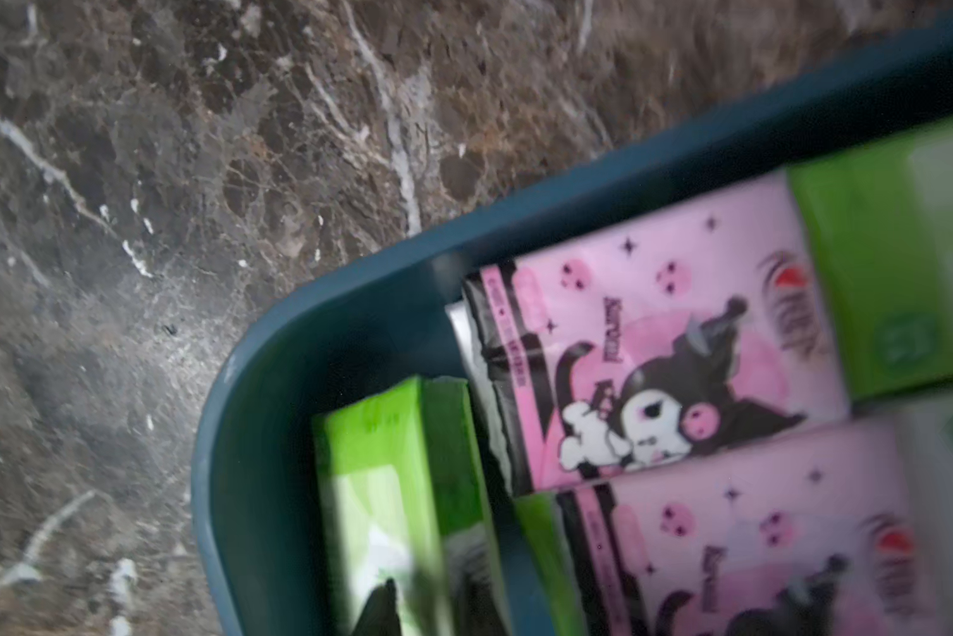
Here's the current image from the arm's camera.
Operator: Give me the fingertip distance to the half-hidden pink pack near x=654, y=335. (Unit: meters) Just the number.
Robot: 0.074
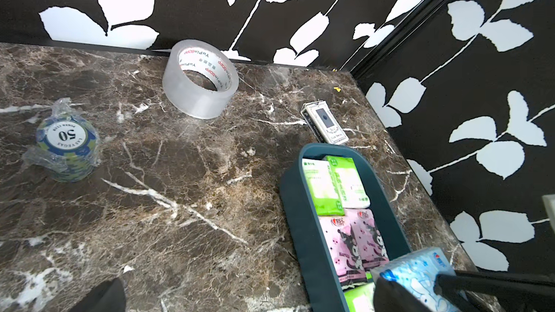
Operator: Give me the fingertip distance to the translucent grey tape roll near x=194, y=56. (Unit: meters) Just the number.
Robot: 0.339
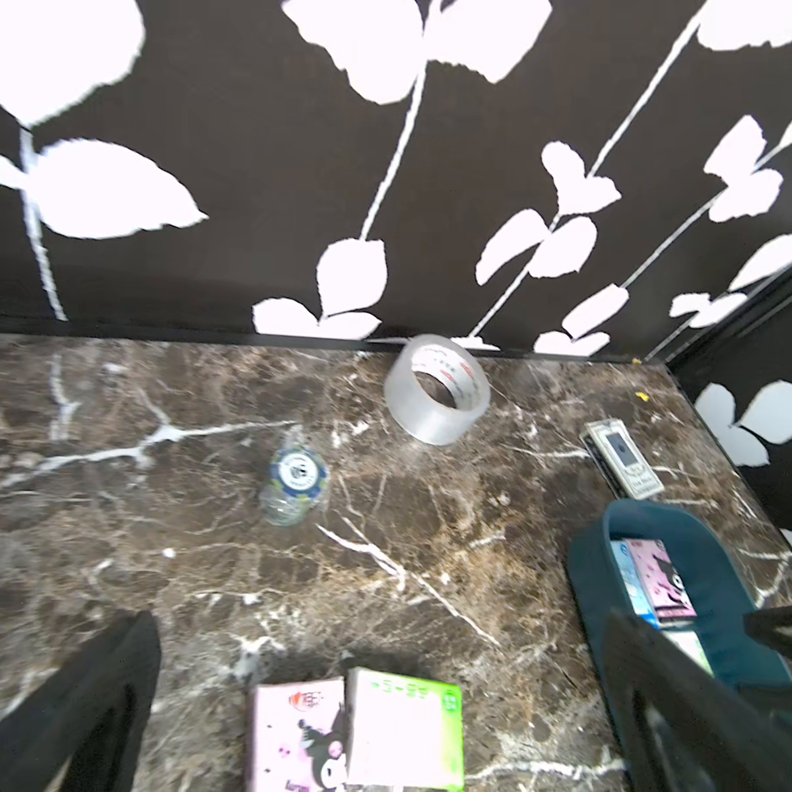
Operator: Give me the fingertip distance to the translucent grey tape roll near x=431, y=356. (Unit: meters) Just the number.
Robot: 0.391
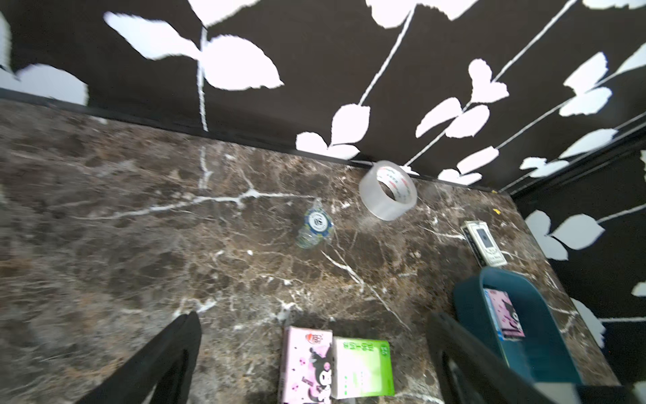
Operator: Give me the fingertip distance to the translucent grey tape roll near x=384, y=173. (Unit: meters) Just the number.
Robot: 0.390
